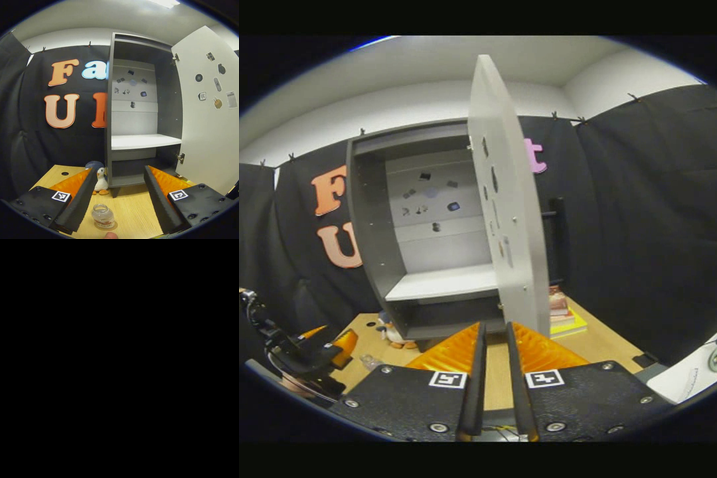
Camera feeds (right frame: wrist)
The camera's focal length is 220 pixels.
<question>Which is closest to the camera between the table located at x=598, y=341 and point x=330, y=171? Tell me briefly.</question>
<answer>The table located at x=598, y=341, by the look of it.</answer>
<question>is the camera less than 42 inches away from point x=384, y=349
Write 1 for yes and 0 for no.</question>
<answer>1</answer>
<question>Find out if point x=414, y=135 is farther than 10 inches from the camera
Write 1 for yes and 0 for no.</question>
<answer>1</answer>
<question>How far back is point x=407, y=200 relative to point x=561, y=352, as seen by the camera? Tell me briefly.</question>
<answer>31.0 inches, approximately.</answer>
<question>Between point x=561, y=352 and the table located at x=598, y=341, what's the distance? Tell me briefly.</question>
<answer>That's roughly 25.0 inches.</answer>
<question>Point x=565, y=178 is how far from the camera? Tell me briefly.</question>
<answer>Roughly 39.2 inches.</answer>
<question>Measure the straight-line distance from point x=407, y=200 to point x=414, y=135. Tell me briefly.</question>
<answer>About 14.0 inches, straight-line.</answer>
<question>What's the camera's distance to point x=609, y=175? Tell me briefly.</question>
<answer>37.1 inches or so.</answer>
